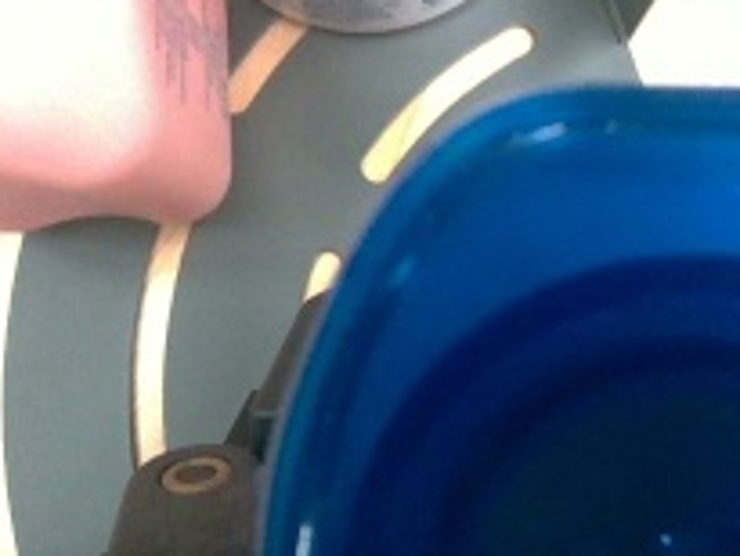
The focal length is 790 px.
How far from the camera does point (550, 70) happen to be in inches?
7.97

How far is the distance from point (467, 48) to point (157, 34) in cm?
9.0

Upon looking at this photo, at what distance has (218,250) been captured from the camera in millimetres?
206

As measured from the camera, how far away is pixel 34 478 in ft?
0.669

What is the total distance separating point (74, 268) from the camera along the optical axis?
0.208 metres

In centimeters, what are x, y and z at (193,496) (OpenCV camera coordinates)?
(-1.7, 2.2, 7.9)

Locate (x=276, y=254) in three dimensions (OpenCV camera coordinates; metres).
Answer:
(-0.023, -0.006, 0.204)

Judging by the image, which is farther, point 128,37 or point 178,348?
point 178,348

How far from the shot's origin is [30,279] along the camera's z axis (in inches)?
8.21

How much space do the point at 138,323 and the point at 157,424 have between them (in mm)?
26

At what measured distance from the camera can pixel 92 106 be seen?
0.429 ft

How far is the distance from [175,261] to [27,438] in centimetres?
5.8

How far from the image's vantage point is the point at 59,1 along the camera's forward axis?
0.121m

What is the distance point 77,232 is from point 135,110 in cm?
8.2

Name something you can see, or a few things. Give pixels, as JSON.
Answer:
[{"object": "blue-capped bottle", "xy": [694, 431]}]

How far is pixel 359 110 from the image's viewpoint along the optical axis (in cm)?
20.6

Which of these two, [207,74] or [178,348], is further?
[178,348]

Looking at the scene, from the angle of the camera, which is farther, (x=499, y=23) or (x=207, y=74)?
(x=499, y=23)
